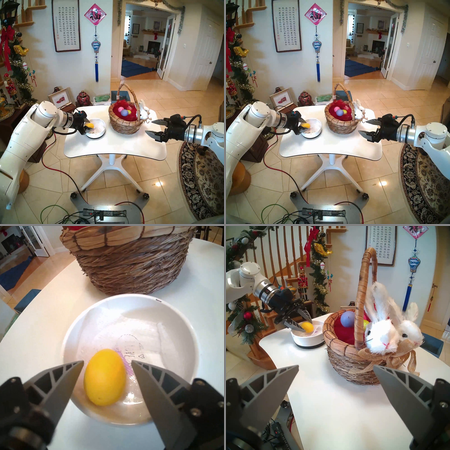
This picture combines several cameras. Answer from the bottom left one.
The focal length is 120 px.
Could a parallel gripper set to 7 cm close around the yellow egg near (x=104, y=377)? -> Yes
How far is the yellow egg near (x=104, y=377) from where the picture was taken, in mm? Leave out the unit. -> 104
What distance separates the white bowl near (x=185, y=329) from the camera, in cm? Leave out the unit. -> 11.4
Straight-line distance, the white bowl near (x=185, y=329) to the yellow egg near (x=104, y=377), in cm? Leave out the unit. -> 9.1
